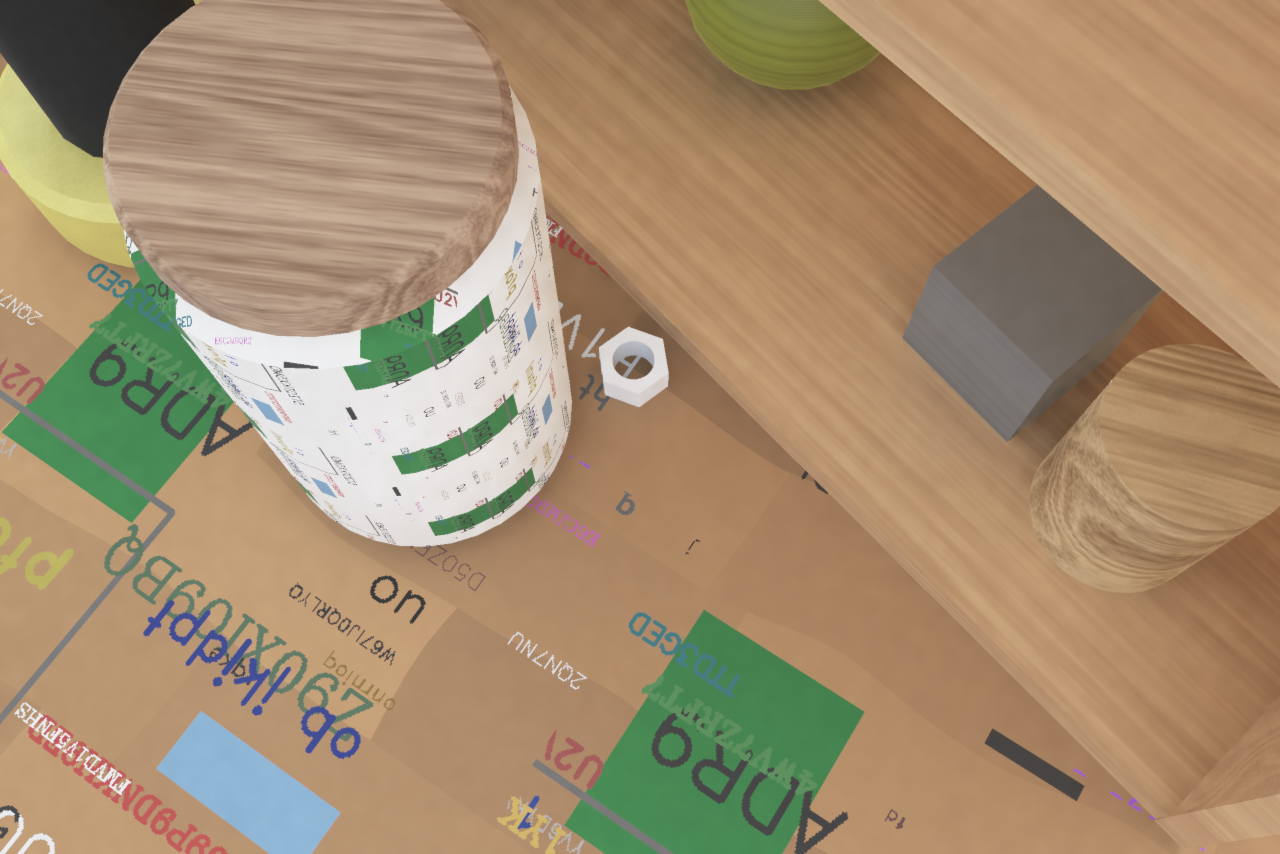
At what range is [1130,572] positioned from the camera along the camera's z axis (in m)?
0.322

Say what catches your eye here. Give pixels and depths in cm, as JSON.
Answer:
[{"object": "jar", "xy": [353, 251], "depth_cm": 22.4}, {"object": "cylinder", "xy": [1160, 469], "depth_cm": 29.0}]

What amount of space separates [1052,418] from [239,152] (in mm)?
238

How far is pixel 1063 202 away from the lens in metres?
0.192

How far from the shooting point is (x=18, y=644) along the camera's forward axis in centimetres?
34.6

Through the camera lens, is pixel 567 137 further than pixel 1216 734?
Yes

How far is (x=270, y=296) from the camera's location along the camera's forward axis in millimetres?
221

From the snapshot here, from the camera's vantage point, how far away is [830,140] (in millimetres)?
395

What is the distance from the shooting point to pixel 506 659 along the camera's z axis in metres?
0.343

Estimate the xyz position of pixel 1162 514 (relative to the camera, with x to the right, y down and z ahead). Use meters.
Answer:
(0.121, 0.020, 0.286)

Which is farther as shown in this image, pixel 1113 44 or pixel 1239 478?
pixel 1239 478

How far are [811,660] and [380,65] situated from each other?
196mm

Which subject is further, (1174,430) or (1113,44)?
(1174,430)

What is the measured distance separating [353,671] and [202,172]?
0.526 ft

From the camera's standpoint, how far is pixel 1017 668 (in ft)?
1.096

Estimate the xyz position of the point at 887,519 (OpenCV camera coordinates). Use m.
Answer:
(0.070, 0.026, 0.348)

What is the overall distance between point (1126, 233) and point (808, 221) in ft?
0.667

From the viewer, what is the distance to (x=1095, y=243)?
1.086 feet
